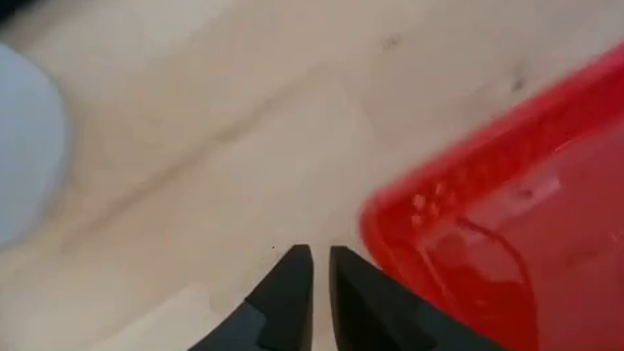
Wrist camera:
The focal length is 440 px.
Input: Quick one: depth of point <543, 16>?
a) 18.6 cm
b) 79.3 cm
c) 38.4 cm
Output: a
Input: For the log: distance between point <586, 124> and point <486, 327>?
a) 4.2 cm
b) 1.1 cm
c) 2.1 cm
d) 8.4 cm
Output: d
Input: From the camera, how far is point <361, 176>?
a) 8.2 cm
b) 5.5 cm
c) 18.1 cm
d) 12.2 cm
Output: c
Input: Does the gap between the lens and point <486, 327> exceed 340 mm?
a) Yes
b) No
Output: b
